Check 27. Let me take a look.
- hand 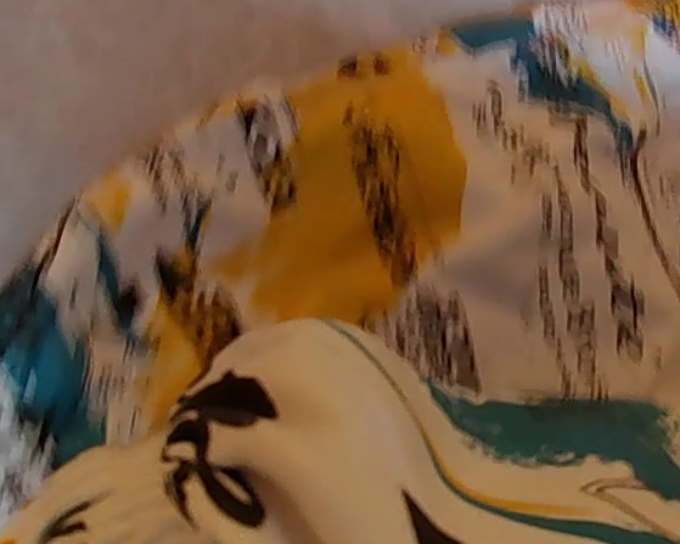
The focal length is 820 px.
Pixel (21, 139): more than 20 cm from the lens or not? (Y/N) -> Y
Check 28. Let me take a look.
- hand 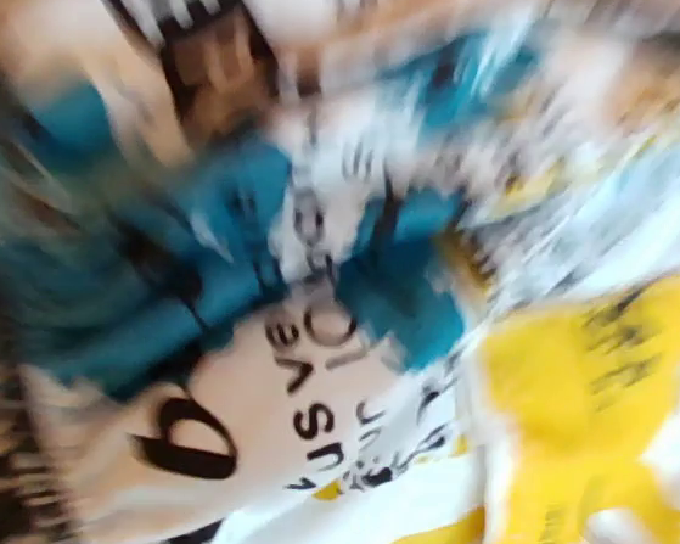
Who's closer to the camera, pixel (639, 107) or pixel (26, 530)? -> pixel (26, 530)
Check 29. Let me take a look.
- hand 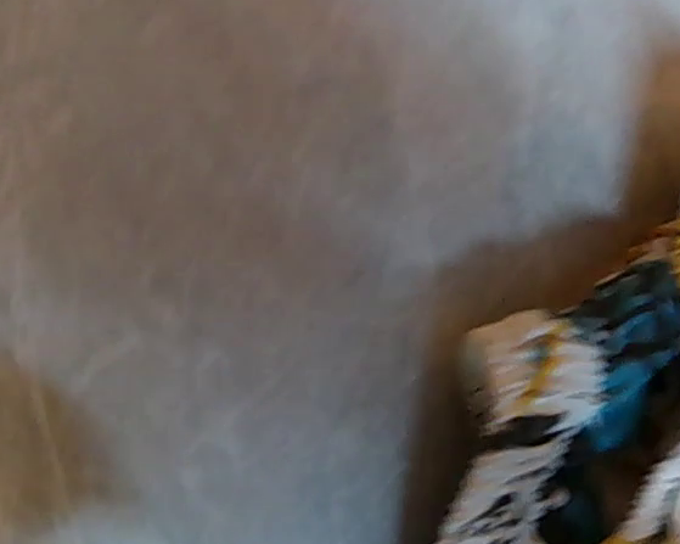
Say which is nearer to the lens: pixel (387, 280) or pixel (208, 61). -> pixel (208, 61)
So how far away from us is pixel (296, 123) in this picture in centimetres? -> 13.1
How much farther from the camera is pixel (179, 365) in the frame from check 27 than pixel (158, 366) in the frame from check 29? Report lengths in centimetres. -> 12.2
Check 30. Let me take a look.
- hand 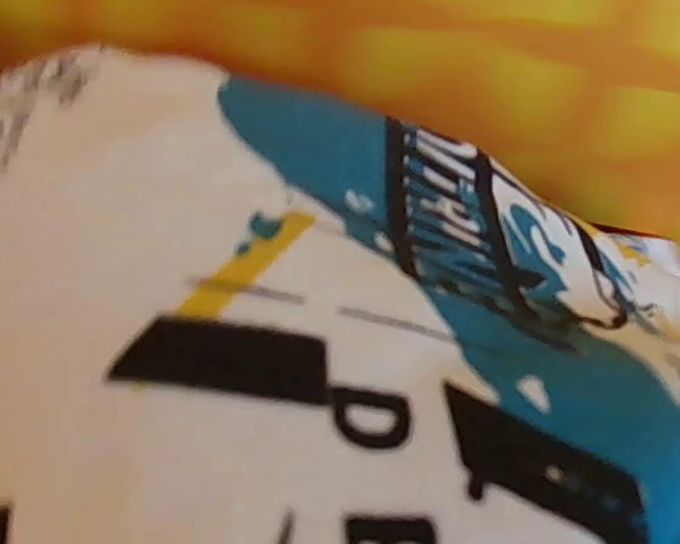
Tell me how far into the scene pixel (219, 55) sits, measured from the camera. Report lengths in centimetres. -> 22.6
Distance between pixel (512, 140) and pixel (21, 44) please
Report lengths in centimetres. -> 15.5
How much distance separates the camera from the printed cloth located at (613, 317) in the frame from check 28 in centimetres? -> 16.1
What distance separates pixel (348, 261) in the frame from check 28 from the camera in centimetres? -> 13.0
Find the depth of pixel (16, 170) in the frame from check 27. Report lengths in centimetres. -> 23.6
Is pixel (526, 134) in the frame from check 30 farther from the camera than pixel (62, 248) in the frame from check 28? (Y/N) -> Y
